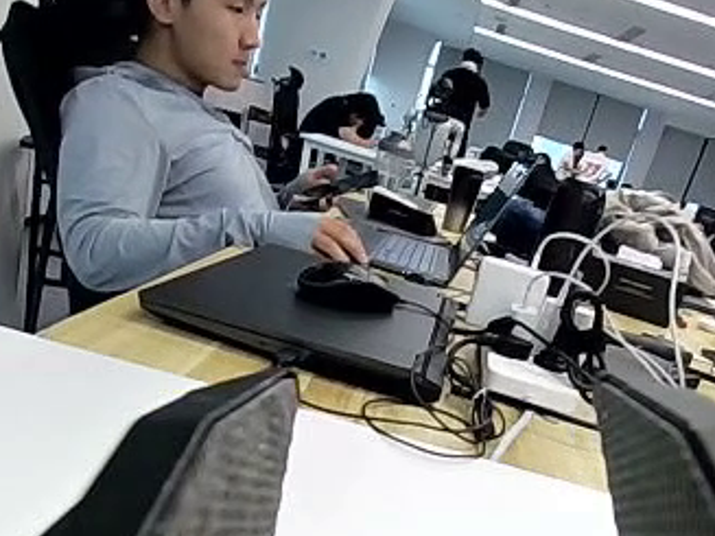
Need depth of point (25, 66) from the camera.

1.040m

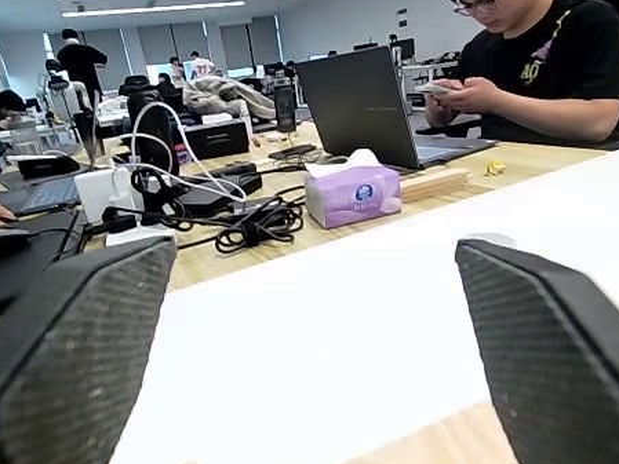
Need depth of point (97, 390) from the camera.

0.067m

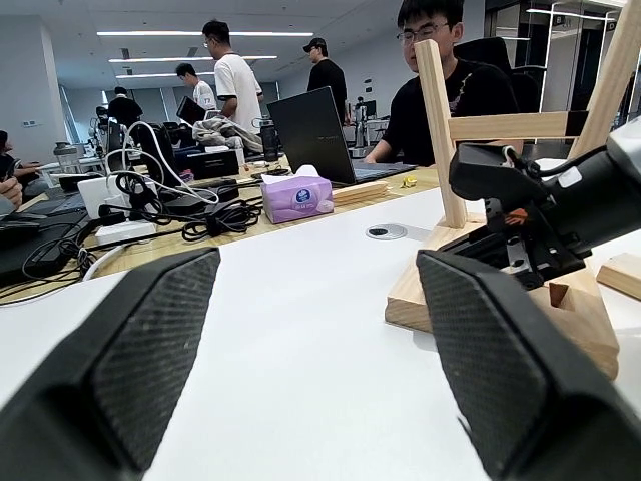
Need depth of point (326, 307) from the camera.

0.289m

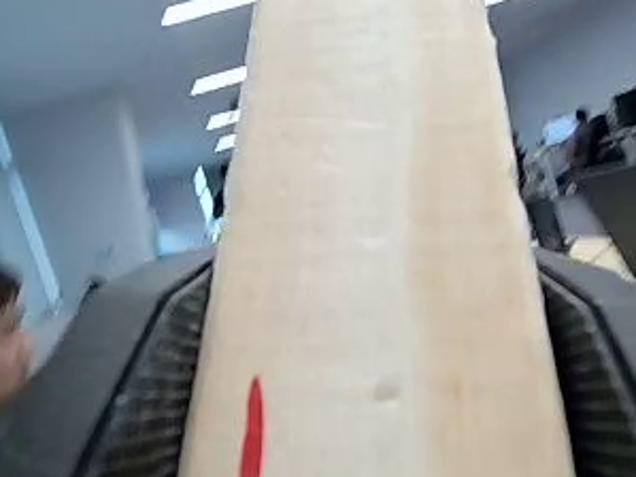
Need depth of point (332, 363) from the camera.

0.067m

